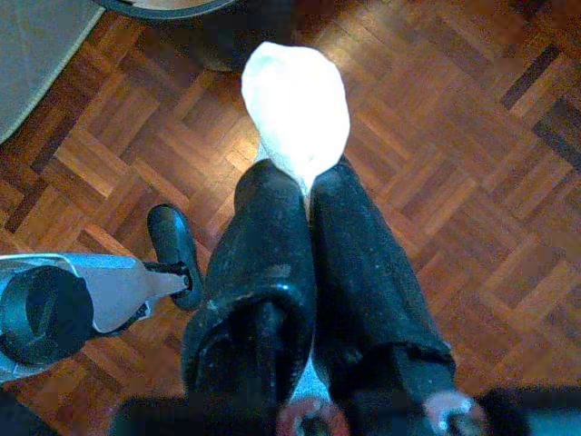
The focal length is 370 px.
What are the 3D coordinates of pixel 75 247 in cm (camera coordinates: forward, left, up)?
(68.9, 39.7, -6.3)

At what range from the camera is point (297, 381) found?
0.206 ft

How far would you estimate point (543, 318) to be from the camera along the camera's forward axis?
663 mm

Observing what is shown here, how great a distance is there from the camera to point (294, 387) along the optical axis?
0.206 feet

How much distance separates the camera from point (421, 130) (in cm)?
64.3

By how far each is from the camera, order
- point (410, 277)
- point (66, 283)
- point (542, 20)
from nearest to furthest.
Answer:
point (410, 277)
point (66, 283)
point (542, 20)

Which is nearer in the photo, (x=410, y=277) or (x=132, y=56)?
(x=410, y=277)

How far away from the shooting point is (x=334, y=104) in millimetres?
76

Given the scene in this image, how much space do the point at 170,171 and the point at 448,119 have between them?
1.633 ft

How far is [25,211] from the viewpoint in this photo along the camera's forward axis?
68.9 centimetres

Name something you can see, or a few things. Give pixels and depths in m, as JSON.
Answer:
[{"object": "parquet floor", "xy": [453, 137], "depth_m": 0.643}]

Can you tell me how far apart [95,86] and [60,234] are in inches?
11.00

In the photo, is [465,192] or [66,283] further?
[465,192]

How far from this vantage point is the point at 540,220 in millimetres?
652

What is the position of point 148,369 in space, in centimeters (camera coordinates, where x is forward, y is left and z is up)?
(69.6, 26.4, -29.3)

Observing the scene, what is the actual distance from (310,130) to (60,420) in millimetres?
896

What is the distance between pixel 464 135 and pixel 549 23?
0.738 feet

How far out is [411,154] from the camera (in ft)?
2.125
